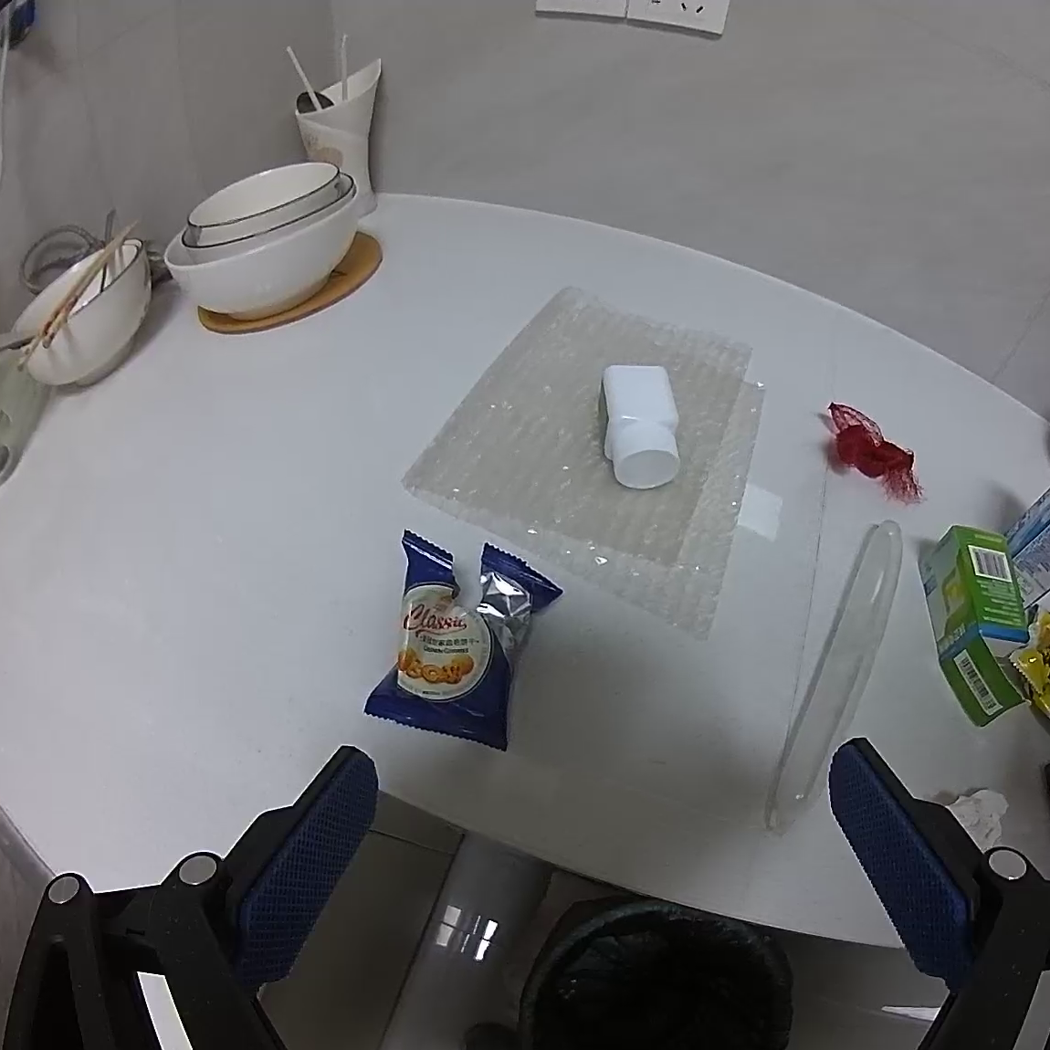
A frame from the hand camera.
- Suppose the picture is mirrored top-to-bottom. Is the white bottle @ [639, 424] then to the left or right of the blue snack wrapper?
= right
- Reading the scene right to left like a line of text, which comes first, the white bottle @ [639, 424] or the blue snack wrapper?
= the white bottle
